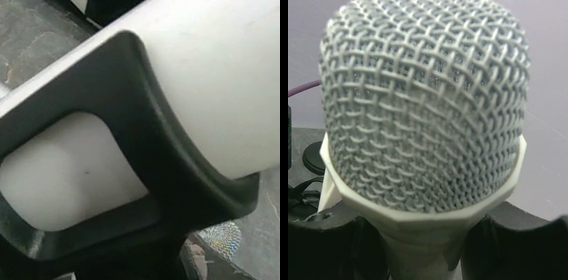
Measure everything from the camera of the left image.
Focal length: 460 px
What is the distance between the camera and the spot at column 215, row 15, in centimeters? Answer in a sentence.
Relative to the camera, the spot at column 215, row 15 sits at a depth of 7.0 cm.

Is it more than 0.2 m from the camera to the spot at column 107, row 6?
Yep

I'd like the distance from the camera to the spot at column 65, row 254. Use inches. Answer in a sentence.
The range from the camera to the spot at column 65, row 254 is 3.2 in.

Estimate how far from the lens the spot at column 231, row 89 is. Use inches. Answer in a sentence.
Measured from the camera, the spot at column 231, row 89 is 2.7 in away.

